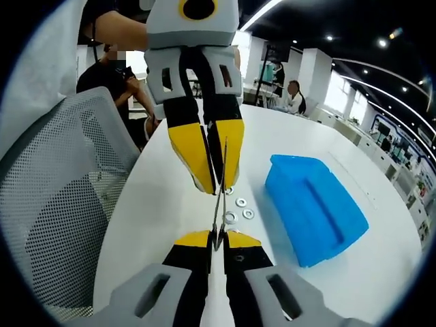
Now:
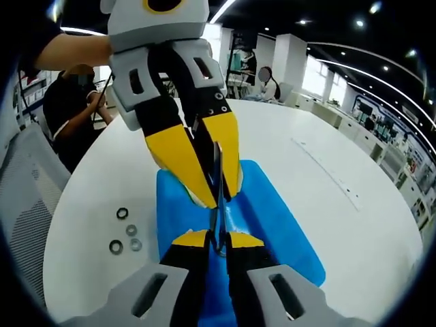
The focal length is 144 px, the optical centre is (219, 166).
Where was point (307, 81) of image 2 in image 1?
[330, 97]
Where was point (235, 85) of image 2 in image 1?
[264, 95]
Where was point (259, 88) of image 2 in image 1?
[286, 100]
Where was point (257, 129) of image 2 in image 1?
[302, 139]
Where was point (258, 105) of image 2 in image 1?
[294, 118]
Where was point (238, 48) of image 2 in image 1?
[269, 60]
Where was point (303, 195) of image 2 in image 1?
hidden
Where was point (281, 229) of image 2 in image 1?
[339, 201]
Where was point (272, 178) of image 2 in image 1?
hidden
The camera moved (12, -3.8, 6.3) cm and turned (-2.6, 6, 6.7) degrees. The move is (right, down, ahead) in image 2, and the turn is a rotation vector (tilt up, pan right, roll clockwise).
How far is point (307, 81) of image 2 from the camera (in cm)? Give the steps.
In image 1: (330, 97)
Lens distortion: too large to triangulate
Depth by eye ≈ 349.8 cm
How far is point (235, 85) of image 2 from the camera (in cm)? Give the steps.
In image 1: (264, 95)
Lens distortion: too large to triangulate
Depth by eye ≈ 195.9 cm
